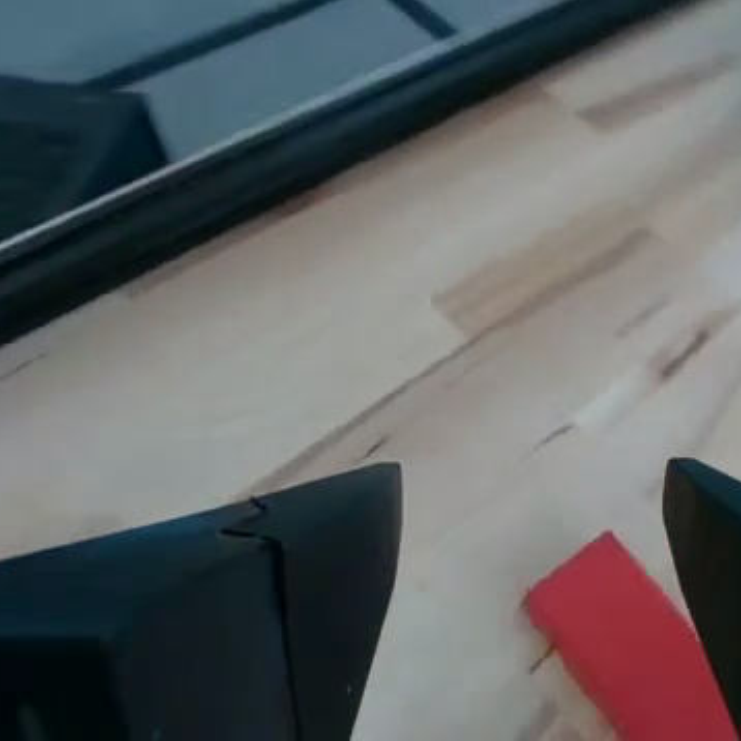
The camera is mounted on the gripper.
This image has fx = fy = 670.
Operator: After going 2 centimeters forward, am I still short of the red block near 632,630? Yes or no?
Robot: yes
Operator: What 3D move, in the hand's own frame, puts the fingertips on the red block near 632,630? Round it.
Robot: Go 0.03 meters right, 0.07 meters down and 0.04 meters forward.
